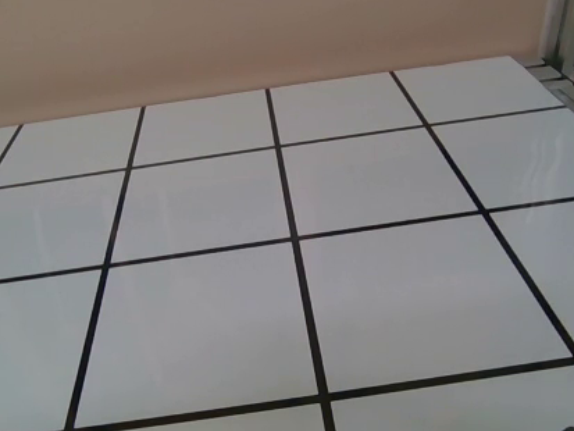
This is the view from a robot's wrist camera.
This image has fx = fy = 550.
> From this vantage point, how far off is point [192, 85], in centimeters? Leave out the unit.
46.9
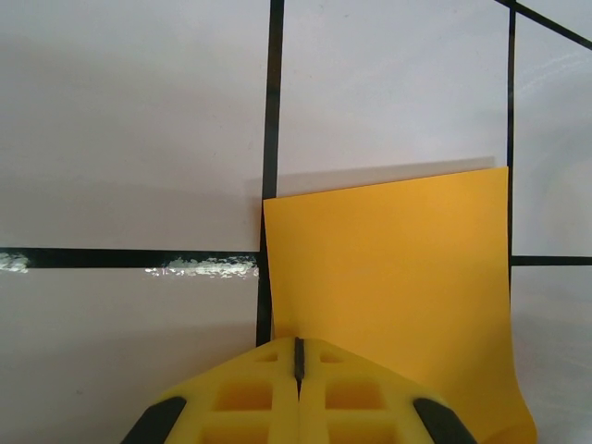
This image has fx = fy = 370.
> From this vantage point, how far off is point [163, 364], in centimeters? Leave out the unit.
8.2
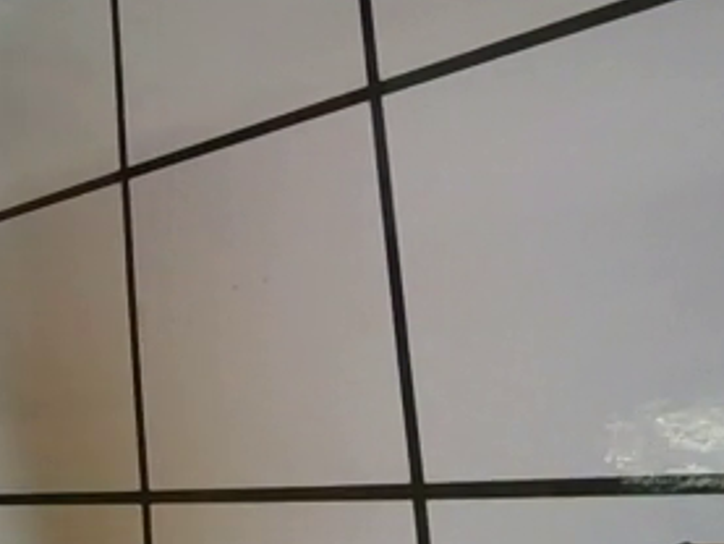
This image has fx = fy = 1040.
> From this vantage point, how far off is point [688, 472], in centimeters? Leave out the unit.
21.3
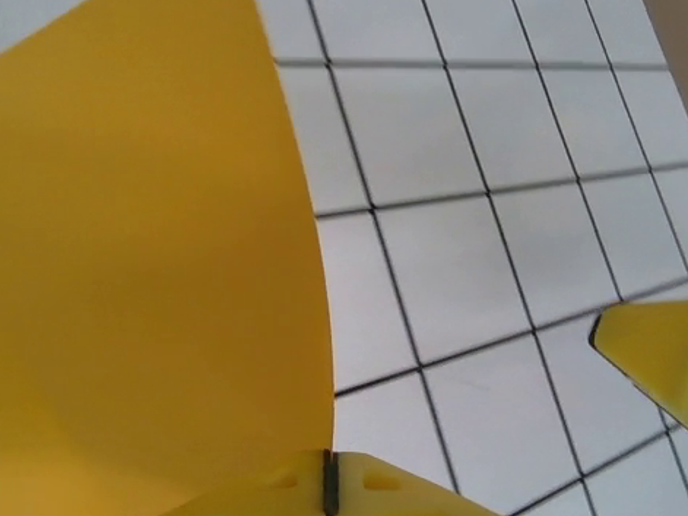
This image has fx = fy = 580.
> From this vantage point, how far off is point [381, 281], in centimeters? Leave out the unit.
34.7
